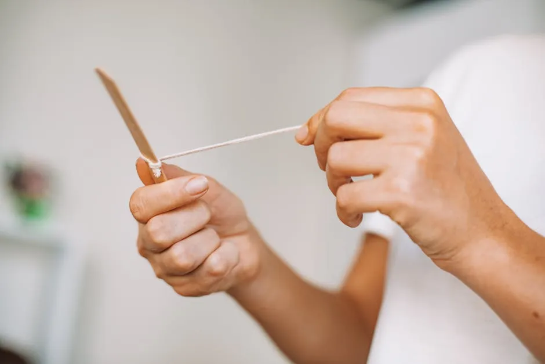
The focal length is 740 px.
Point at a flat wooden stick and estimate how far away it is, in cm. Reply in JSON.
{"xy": [133, 126], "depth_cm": 50.7}
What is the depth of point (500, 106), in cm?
64.2
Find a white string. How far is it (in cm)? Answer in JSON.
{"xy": [207, 147], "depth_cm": 55.4}
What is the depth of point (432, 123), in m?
0.460
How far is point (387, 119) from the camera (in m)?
0.469
